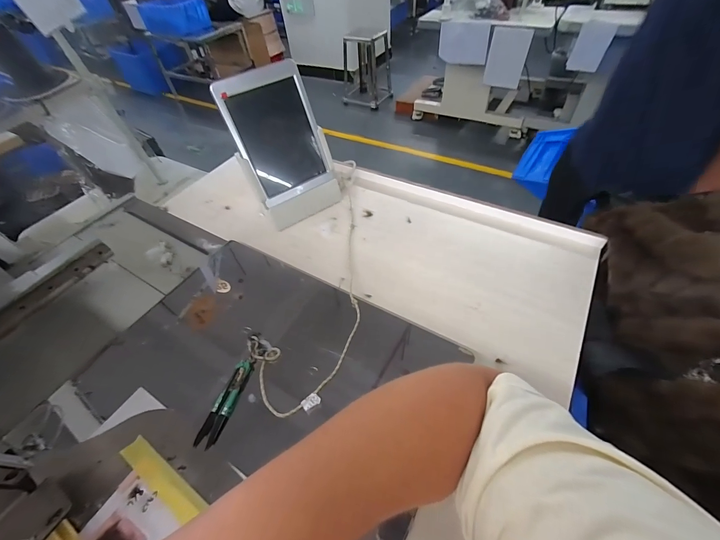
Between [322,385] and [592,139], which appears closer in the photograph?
[322,385]

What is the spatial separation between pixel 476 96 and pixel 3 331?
2538 millimetres

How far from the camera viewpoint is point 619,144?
2.413 ft

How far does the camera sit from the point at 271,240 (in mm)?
570

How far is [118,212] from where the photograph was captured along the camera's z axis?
0.652 metres

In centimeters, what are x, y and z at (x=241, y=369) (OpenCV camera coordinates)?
(-15.3, 12.9, 40.3)

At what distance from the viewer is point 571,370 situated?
1.302 feet

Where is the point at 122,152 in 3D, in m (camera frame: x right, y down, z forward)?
(-0.593, -0.293, 0.779)

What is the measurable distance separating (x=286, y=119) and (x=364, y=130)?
6.749 feet

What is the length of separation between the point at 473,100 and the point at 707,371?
89.89 inches

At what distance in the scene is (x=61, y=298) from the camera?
0.487 m

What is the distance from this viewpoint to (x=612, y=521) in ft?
0.515

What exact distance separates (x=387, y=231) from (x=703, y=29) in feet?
2.056

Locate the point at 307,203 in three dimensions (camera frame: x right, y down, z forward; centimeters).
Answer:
(-9.9, -12.7, 59.4)

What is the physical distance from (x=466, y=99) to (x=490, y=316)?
7.379 ft

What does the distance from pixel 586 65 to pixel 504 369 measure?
1.990m

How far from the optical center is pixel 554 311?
45.4 centimetres

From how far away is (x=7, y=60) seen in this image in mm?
588

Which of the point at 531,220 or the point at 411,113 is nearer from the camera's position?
the point at 531,220

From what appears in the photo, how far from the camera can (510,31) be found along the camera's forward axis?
1692mm

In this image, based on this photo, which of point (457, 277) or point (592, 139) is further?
point (592, 139)

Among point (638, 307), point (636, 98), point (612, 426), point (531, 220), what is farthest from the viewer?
point (636, 98)

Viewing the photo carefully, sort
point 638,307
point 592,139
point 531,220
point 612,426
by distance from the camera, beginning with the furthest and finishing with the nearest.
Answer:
1. point 592,139
2. point 531,220
3. point 638,307
4. point 612,426
